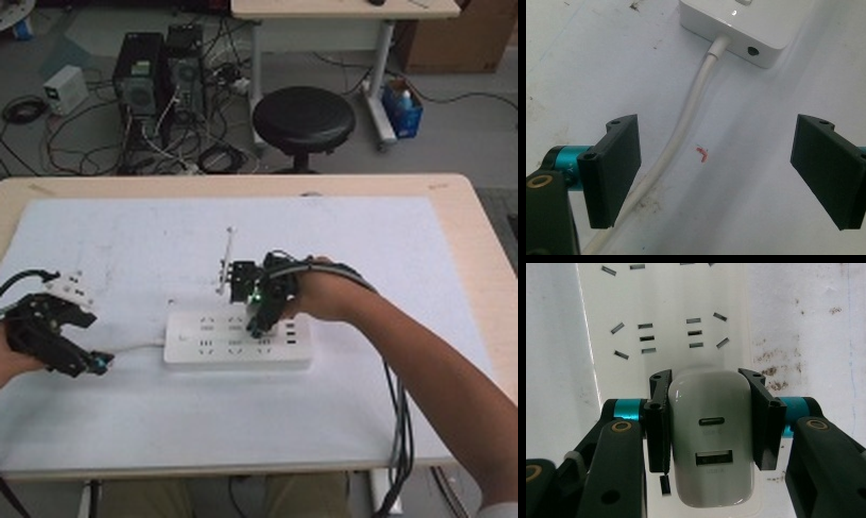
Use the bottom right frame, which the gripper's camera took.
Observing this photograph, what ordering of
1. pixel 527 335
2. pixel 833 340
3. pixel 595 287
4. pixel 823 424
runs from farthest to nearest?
pixel 833 340 → pixel 527 335 → pixel 595 287 → pixel 823 424

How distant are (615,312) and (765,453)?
0.314 ft

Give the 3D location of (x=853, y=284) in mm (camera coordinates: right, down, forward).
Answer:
(106, -71, 160)

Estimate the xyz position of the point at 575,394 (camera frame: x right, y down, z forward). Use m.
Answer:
(-0.078, 0.002, 0.144)

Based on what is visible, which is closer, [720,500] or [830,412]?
[720,500]

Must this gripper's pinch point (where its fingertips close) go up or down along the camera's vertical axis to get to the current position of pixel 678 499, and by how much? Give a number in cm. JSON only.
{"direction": "down", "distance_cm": 5.5}

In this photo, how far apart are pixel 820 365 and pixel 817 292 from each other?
4.9cm

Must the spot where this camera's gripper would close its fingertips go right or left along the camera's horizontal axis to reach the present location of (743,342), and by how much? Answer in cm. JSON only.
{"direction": "right", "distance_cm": 2.3}

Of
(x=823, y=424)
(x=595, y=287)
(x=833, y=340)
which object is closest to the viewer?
(x=823, y=424)

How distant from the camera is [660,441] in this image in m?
0.079

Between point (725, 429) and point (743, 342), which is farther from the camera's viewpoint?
point (743, 342)

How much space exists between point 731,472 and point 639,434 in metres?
0.038

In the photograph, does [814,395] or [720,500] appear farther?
[814,395]

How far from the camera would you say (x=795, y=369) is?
162 millimetres

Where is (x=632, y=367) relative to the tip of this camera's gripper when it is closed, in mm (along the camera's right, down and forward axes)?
(-36, -18, 7)

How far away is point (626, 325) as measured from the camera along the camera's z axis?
0.382 ft

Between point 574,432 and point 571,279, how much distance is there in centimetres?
9.6

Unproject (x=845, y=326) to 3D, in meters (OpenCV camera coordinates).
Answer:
(0.102, -0.044, 0.163)

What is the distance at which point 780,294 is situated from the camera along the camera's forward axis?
6.06 inches

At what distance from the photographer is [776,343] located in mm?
158

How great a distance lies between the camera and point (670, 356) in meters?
0.121

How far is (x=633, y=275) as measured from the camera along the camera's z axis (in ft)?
0.373

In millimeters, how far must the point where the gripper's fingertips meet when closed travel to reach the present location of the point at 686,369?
21

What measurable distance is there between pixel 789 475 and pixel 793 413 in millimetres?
22

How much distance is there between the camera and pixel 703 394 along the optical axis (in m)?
0.081

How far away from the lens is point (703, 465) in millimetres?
85
